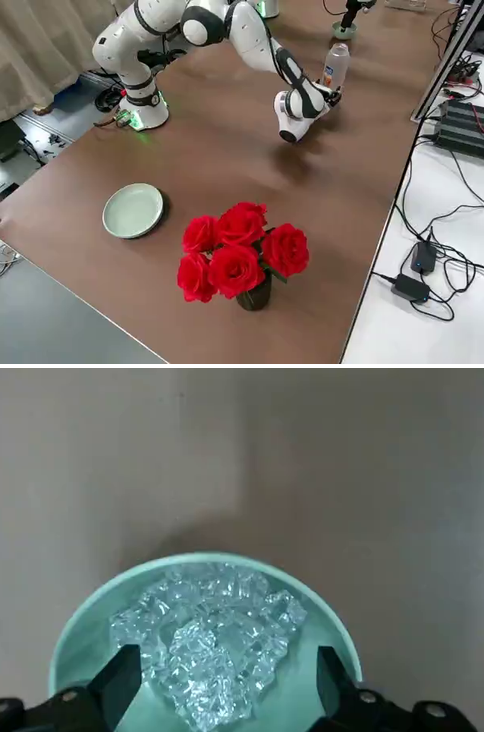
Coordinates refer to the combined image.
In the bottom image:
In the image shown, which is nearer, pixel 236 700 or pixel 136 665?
pixel 136 665

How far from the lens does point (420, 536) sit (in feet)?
0.565

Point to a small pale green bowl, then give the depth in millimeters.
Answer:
[78, 618], 124 millimeters

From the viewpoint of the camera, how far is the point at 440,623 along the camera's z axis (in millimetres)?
184

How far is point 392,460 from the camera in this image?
0.535 feet

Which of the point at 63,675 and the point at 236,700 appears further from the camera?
the point at 236,700

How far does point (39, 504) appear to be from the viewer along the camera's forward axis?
0.166 metres

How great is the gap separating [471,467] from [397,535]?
2.06 inches

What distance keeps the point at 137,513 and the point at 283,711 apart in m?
0.134

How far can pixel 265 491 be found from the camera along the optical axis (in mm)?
166

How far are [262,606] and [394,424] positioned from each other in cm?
11.7

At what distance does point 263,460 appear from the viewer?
6.40 inches

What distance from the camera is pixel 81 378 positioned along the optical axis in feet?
0.503

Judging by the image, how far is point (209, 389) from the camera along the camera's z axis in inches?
6.10

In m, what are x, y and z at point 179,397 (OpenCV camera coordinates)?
(-0.031, -0.076, 0.155)

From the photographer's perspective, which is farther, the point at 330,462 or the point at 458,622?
the point at 458,622

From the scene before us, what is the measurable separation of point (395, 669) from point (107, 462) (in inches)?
8.12

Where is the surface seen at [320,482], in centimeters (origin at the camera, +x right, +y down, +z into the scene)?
(4.2, -3.6, 16.5)
